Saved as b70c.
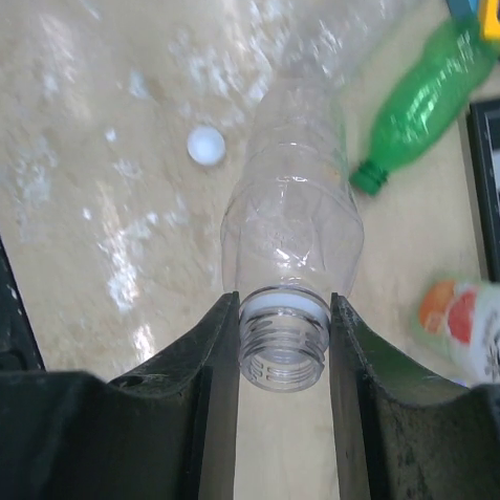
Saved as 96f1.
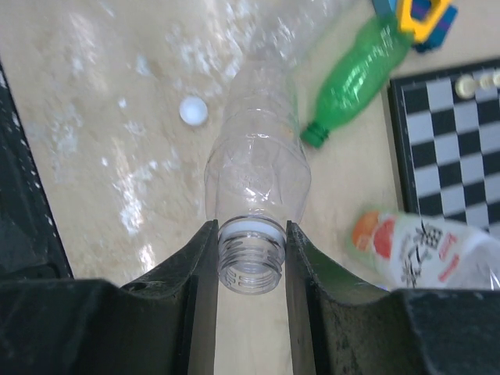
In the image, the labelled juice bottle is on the right.
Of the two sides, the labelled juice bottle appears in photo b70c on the right.
